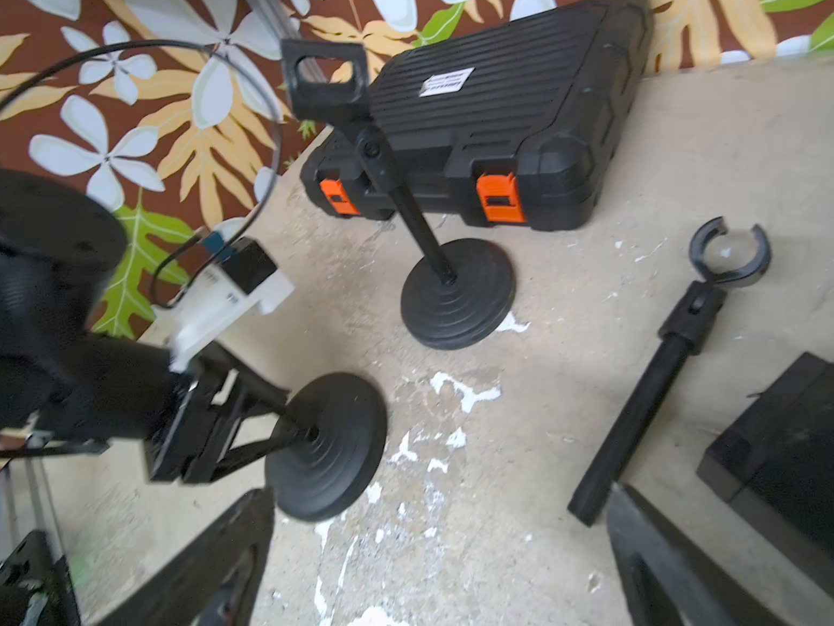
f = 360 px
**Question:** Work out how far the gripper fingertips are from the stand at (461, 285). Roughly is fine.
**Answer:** Distance from the claw tips to the stand at (461, 285) is estimated at 24 cm.

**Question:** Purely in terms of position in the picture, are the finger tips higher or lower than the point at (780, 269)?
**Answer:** The finger tips are lower in the picture.

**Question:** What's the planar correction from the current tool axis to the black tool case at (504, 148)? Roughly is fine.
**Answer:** To center the black tool case at (504, 148) on the tool axis, the gripper moves 6 cm to the right and 6 cm up.

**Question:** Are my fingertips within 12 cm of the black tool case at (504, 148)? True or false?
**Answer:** false

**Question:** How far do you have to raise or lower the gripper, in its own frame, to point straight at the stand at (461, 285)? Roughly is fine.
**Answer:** The up/down offset of the stand at (461, 285) from the tool axis, in the gripper's own frame, is 4 cm down.

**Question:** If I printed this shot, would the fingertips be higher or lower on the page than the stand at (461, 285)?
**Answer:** The fingertips are lower in the shot.

